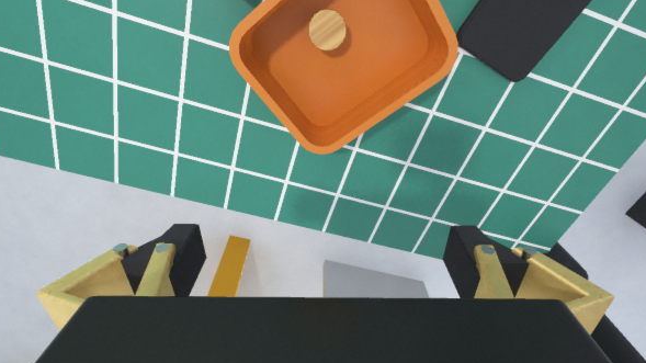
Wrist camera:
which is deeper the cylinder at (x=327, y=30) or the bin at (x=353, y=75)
the bin
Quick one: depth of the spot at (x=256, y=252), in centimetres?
150.5 centimetres
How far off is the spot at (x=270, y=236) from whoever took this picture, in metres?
1.456 metres
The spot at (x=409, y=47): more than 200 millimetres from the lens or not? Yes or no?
yes
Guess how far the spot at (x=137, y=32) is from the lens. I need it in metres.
0.260 metres
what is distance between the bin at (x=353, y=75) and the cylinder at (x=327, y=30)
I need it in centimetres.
4.9 centimetres
